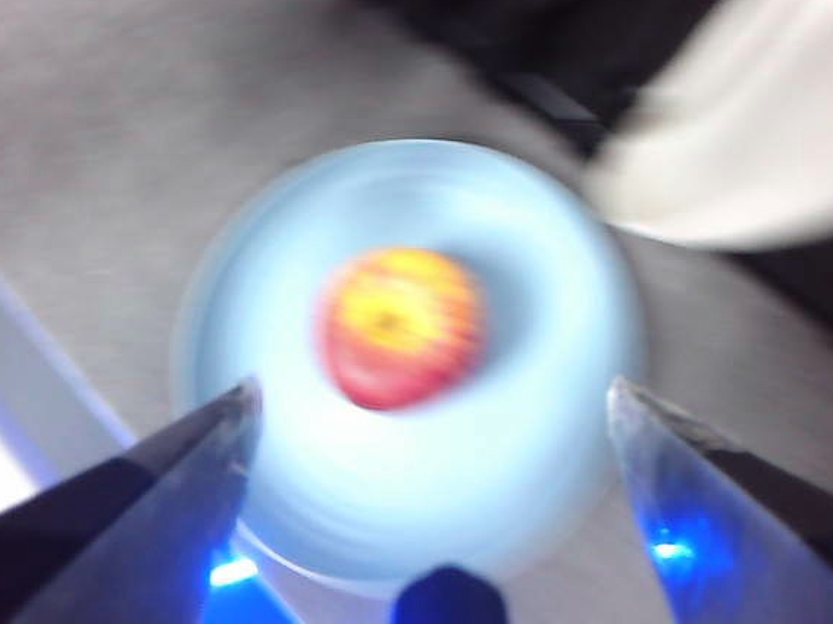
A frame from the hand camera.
Q: Would pulling the plate at (545, 405) to the right bring it closer to the centre of the photo?
(A) yes (B) no
A: (B)
Q: Suppose the picture is shown in a mirror. Does the plate at (545, 405) then appear on the right?
(A) yes (B) no
A: (B)
